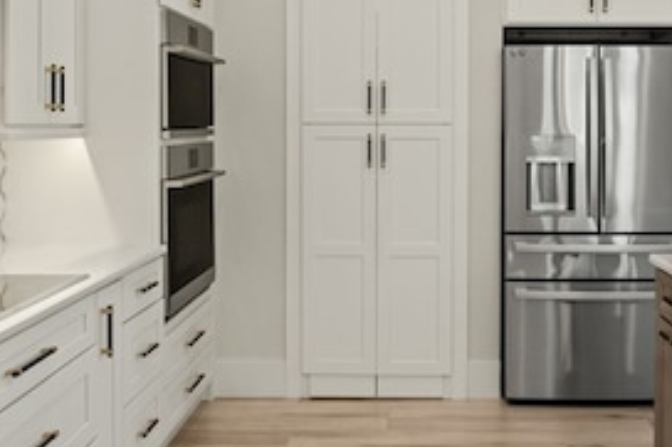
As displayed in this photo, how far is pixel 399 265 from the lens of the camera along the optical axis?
435cm

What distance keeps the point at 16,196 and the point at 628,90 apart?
2.80 meters

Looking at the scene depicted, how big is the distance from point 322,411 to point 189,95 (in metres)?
1.66

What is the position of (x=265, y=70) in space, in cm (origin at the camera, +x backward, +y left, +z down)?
(-435, 35, -78)

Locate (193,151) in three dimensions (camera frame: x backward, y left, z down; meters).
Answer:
(-3.89, 0.63, -0.33)

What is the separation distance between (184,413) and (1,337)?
1.89 metres

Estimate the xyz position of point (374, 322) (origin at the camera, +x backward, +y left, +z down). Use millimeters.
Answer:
(-4405, -202, 488)

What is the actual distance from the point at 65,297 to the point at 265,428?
5.90ft

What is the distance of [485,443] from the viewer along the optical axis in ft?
12.6

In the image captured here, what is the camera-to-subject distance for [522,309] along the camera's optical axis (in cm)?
427

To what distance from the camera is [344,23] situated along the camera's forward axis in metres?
4.22

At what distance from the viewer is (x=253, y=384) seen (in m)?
4.52

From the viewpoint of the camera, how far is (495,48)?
4.25m

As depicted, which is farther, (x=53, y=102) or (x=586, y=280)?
(x=586, y=280)

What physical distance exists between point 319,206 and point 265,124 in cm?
50

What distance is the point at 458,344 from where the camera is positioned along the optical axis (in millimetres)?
4392

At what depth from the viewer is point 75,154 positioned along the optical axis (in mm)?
3453

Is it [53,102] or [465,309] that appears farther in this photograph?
[465,309]

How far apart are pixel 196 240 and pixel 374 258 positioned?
0.92 m

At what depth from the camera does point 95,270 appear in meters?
2.89
